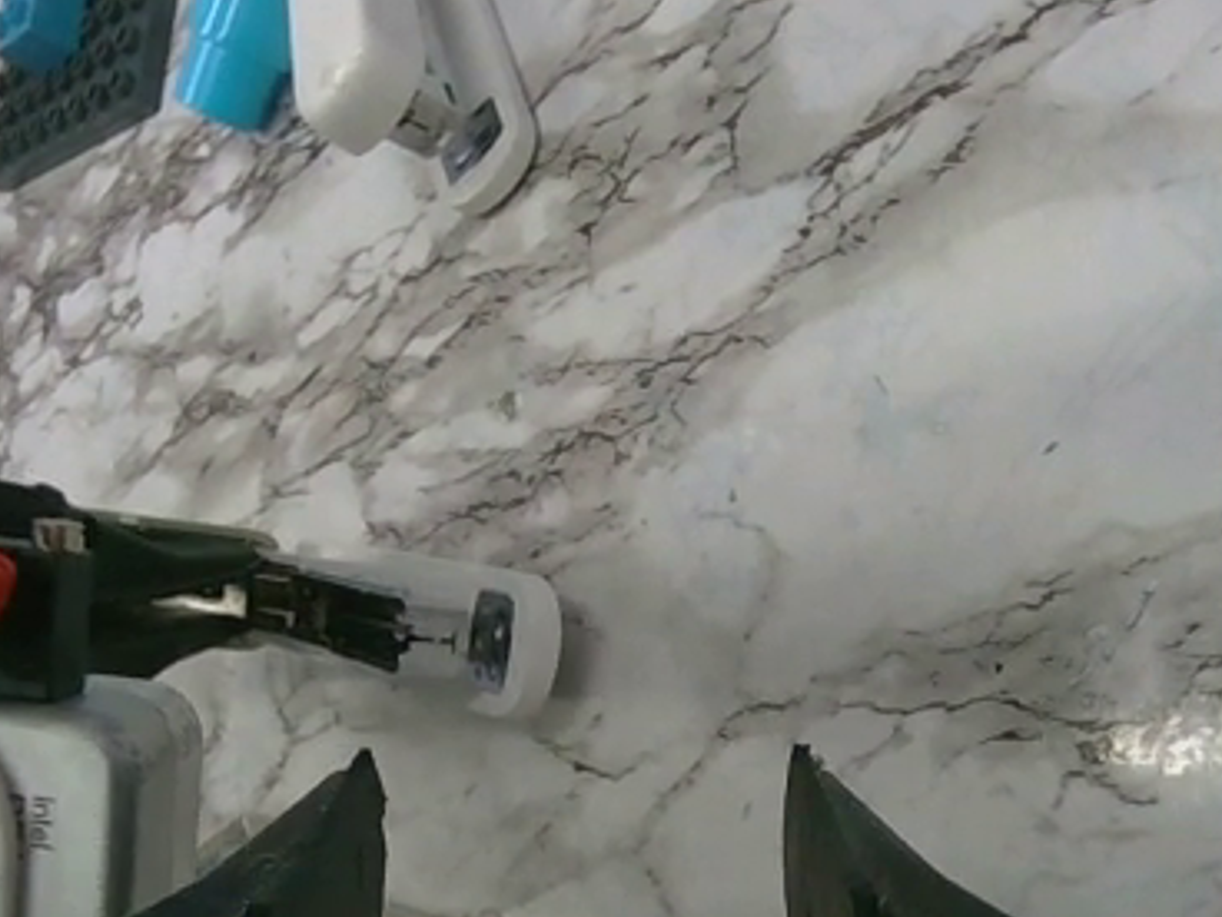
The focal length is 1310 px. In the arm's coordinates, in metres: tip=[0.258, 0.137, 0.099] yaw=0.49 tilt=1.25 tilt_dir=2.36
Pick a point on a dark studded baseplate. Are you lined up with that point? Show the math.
Dark studded baseplate: at (101, 94)
Spot straight below the gripper: (953, 857)
Gap right in the picture ≈ -0.290 m
Gap up in the picture ≈ 0.283 m
Picture right, in the arm's axes = (cos(yaw), sin(yaw)) = (cos(0.49), sin(0.49)) = (0.882, 0.471)
Picture up, in the arm's axes = (-sin(yaw), cos(yaw)) = (-0.471, 0.882)
Move = gap right × picture right + gap up × picture up = -0.290 × (0.882, 0.471) + 0.283 × (-0.471, 0.882) = (-0.389, 0.113) m
Goal = tip + move = (0.258, 0.137) + (-0.389, 0.113) = (-0.131, 0.250) m
Distance to move = √((-0.389)² + 0.113²) = 0.405 m
Lined up (within 0.02 m)? 0.405 ≥ 0.02, so no
